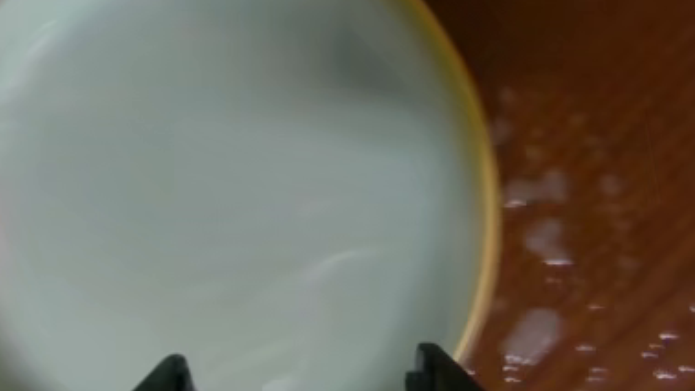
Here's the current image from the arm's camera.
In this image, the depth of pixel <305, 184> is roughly 0.190 meters.
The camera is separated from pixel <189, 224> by 0.205 meters.
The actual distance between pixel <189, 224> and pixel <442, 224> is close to 0.087 meters.
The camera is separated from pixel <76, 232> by 0.218 meters.
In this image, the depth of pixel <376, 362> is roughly 0.192 meters.
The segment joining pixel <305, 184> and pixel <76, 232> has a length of 0.096 meters.
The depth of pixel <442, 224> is 0.180 meters.
